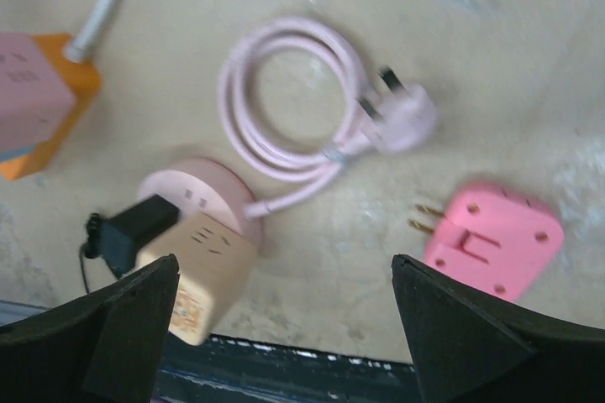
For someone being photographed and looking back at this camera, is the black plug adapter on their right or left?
right
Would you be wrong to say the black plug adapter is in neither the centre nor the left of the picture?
yes
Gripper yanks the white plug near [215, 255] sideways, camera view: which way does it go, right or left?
right
